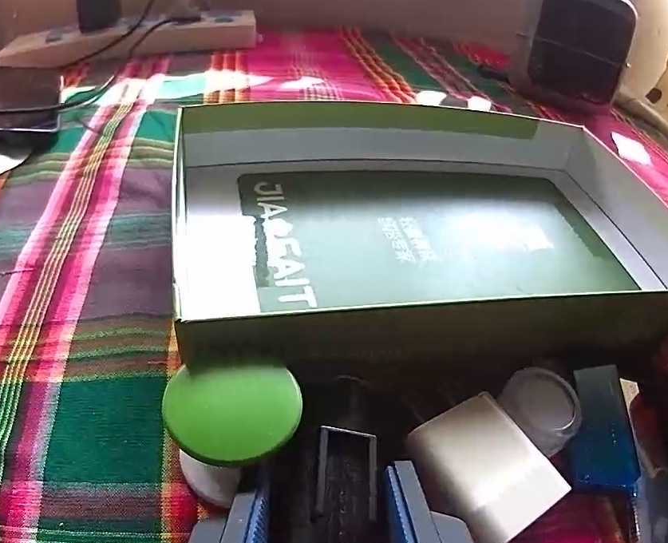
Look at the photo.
Which is nearer to the camera, would you say: the spot at pixel 519,457 or the power strip at 134,36?

the spot at pixel 519,457

How much further from the lens than the green-lidded tub at 231,403 is the spot at pixel 42,300?

0.057 meters

How far is the spot at pixel 381,88 to the spot at pixel 160,159?

0.201 meters

0.1 meters: is the spot at pixel 239,201 farther than that from the camera? True or false?

true

